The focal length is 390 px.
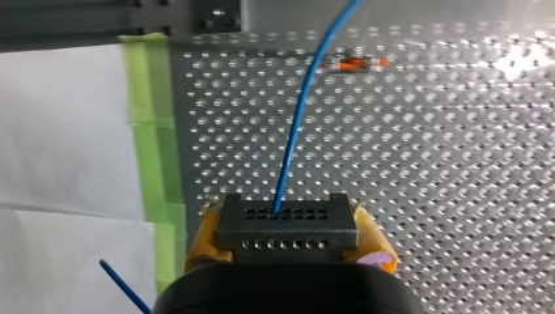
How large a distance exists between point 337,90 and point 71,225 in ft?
1.23

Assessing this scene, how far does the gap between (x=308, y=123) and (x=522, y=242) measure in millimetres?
261

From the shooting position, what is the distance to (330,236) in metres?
0.11

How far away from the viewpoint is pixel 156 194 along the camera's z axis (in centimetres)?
47.1

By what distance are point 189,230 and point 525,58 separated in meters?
0.40

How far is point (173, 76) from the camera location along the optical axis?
42.9cm

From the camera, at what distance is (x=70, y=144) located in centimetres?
47.4

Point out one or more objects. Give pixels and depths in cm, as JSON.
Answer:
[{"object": "connector", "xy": [286, 224], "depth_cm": 11.5}]

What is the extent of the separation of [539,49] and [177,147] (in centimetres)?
37.9

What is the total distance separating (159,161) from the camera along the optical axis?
18.06 inches

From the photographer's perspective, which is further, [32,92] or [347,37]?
[32,92]

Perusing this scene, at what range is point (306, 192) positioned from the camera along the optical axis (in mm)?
442

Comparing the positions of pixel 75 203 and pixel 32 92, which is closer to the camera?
pixel 32 92

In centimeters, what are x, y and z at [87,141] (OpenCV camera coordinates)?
(-22.8, -3.1, 46.9)

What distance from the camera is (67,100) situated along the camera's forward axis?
0.46 metres

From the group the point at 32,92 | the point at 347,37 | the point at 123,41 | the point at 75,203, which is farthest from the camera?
the point at 75,203

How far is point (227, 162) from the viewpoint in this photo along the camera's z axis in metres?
0.45

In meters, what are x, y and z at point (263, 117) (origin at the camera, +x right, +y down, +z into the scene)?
(-0.017, -0.055, 0.426)
